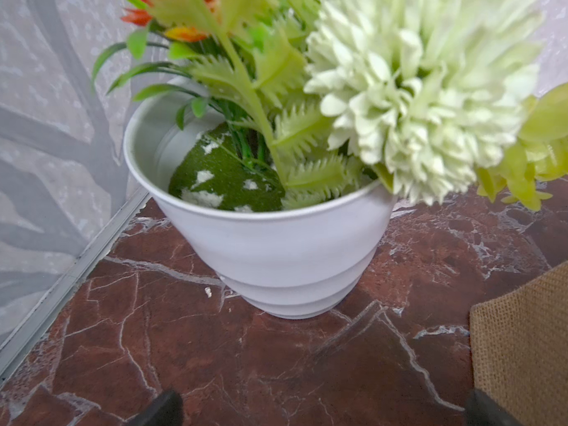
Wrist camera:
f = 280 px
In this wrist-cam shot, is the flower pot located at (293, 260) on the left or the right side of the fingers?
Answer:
left
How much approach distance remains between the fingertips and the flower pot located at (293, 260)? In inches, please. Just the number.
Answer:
1.4
